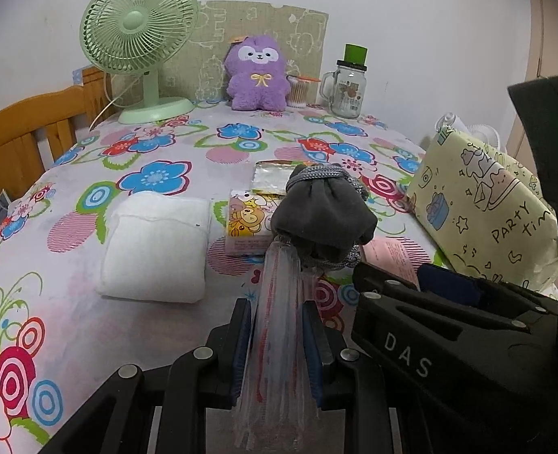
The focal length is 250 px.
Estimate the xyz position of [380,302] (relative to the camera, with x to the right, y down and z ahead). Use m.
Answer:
(0.035, 0.026, 0.079)

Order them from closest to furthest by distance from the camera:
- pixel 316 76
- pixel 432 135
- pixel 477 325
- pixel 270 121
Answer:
1. pixel 477 325
2. pixel 270 121
3. pixel 316 76
4. pixel 432 135

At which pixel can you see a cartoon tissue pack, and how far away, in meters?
(248, 222), 0.159 meters

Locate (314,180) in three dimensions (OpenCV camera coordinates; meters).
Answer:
(0.020, -0.027, 0.141)

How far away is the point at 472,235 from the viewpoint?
0.155 metres

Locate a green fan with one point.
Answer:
[136, 35]

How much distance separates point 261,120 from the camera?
43.8cm

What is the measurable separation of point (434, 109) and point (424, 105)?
0.056 meters

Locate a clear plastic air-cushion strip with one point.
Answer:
(279, 347)

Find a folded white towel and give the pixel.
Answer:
[157,250]

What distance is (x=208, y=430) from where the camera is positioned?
81mm

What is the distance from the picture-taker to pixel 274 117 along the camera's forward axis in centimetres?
46.2

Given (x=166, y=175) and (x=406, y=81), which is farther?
(x=406, y=81)

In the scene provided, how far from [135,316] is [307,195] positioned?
0.121 metres

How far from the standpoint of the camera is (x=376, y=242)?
0.612 feet

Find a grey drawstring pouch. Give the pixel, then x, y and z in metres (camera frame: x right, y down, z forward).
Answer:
[321,218], at (0.022, -0.005, 0.127)

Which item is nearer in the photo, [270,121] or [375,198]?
[375,198]

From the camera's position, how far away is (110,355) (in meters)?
0.099

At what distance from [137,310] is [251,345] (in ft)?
0.253

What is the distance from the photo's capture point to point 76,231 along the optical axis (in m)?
0.167

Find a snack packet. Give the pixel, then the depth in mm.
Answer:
[270, 177], 180 mm

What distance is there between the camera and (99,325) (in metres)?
0.111

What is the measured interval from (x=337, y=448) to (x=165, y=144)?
38.0cm
